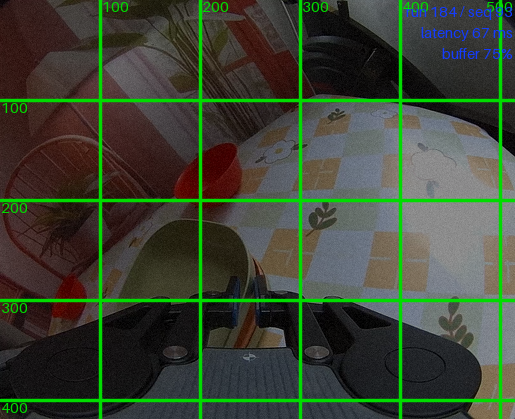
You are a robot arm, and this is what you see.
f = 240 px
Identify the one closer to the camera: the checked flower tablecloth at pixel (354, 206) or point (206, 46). the checked flower tablecloth at pixel (354, 206)
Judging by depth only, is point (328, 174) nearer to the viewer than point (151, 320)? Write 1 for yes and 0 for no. 0
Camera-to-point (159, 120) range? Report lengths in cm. 50.0 centimeters
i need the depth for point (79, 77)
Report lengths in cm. 35.0 centimeters
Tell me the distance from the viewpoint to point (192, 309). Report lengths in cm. 8.4 centimeters
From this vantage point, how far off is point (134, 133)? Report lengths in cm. 49.1 centimeters
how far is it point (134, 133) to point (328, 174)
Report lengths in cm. 44.4 centimeters
